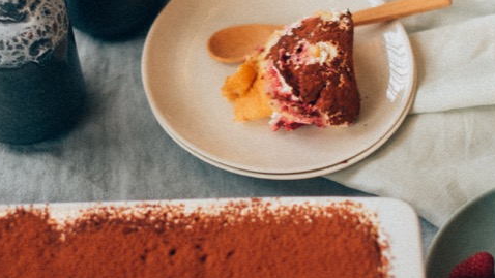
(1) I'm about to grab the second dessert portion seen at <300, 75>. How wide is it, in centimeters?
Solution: 6.4 centimeters
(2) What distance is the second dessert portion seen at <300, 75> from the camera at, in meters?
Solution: 0.930 meters
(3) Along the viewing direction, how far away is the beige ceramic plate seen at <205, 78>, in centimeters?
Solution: 97.1 centimeters
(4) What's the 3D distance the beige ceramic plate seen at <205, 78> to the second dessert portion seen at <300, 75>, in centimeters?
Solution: 7.1 centimeters
